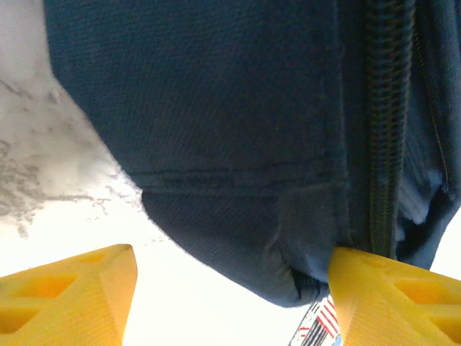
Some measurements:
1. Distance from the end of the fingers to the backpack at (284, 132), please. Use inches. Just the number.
2.0
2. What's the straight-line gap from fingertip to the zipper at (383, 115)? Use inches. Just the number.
2.5
